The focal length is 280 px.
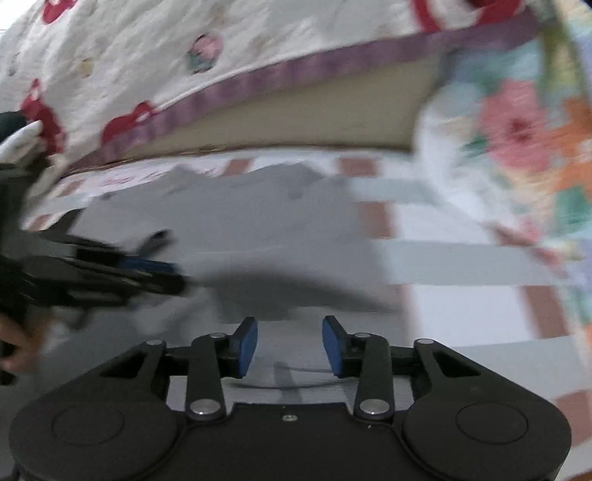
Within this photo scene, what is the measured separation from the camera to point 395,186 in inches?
12.58

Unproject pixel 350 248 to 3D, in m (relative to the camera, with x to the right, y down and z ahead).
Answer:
(0.049, 0.007, 0.254)

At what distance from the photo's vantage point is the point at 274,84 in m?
0.431

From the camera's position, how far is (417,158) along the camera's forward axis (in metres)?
0.346

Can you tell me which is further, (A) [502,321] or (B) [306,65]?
(B) [306,65]

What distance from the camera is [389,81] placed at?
40.3 centimetres

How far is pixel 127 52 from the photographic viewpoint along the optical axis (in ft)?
1.191

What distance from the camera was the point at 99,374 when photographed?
2.23 inches

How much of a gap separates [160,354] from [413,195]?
31.0cm

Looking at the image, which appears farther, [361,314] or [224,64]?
[224,64]

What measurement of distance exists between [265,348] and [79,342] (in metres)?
0.153

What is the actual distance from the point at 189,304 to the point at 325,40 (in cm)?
41.4

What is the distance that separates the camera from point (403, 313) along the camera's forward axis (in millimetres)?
216

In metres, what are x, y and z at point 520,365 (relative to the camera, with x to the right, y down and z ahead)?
(0.209, 0.111, 0.184)

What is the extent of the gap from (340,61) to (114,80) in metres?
0.411

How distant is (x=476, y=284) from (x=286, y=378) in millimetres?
203

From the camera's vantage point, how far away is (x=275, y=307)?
20.8cm

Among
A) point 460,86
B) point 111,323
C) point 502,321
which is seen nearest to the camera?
point 111,323

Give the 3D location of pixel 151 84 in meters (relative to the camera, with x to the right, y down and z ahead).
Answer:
(-0.256, -0.286, 0.410)

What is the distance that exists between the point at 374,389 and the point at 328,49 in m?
0.464

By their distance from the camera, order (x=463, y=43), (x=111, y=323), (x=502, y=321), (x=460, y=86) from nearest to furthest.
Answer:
(x=111, y=323)
(x=502, y=321)
(x=463, y=43)
(x=460, y=86)

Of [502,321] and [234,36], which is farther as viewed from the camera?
[234,36]

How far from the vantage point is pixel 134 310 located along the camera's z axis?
0.193m
